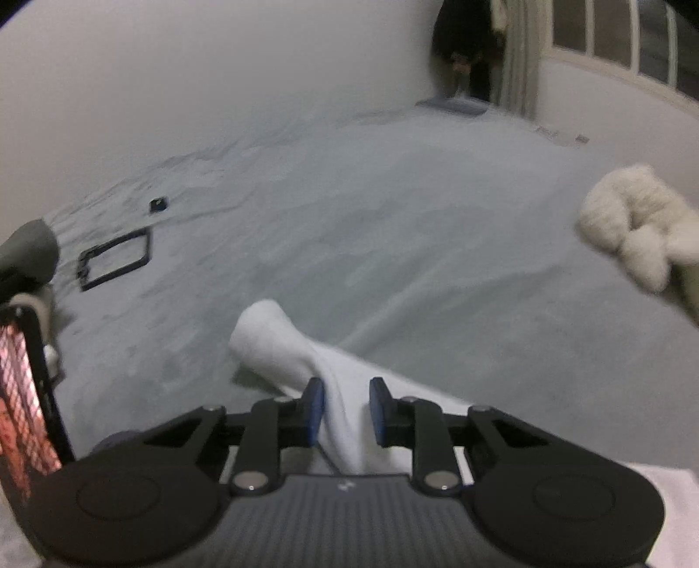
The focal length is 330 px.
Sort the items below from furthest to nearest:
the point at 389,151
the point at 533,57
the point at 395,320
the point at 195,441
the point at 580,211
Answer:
the point at 533,57 → the point at 389,151 → the point at 580,211 → the point at 395,320 → the point at 195,441

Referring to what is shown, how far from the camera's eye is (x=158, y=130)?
92.8cm

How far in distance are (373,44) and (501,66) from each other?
916mm

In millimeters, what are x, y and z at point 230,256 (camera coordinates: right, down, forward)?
(-114, -52, 306)

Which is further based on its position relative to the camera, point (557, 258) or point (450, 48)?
point (450, 48)

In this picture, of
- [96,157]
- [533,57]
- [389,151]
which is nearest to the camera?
[389,151]

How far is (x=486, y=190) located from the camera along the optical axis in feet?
1.345

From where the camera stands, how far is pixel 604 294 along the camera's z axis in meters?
0.245

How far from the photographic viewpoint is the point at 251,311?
0.192 m

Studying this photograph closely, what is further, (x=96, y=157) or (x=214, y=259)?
(x=96, y=157)

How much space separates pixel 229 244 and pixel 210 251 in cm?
2.1

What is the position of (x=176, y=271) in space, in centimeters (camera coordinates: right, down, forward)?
(-16.9, -3.7, 29.4)

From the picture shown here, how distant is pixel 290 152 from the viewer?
22.01 inches

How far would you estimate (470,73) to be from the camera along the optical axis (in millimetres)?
1677

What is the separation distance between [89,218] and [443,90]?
7.652ft

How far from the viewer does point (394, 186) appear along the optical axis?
1.354ft

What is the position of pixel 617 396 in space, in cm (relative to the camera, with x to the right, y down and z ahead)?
(19.4, 6.2, 16.7)

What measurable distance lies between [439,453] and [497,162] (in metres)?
0.603

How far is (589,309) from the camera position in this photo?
0.231 metres

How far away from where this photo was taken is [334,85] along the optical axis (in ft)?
4.450

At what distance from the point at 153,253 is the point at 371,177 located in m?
0.311

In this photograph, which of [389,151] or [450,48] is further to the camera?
[450,48]

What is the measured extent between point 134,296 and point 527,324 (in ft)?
1.141
